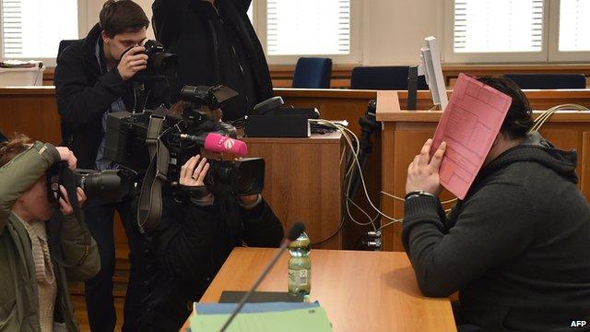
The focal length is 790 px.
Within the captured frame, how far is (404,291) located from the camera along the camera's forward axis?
6.30 feet

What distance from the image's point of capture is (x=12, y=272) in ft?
6.64

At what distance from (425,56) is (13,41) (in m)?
5.59

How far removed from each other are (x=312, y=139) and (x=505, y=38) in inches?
171

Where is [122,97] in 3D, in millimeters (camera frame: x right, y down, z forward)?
(-633, -252, 2887)

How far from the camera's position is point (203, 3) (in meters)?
3.10

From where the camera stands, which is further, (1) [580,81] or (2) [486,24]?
(2) [486,24]

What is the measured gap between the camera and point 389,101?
9.67ft

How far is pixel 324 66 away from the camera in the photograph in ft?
18.1

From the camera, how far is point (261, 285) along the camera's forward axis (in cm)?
195

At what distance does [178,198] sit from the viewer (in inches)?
91.8

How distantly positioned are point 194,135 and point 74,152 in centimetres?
93

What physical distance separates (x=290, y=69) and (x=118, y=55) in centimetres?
390

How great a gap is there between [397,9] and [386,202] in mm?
4413

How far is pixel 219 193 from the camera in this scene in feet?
7.24

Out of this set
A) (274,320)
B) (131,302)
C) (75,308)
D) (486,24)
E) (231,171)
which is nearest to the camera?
(274,320)

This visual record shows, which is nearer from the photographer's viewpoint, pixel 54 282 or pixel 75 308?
pixel 54 282

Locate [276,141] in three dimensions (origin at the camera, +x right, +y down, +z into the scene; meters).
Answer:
(-0.06, -0.08, 2.65)

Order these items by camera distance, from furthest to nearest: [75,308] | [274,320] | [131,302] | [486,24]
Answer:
[486,24] > [75,308] > [131,302] > [274,320]

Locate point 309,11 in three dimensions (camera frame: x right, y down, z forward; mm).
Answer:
(124, -1340, 6840)

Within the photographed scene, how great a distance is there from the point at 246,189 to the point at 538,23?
4891 millimetres

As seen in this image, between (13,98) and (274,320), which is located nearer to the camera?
(274,320)

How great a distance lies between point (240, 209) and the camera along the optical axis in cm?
239
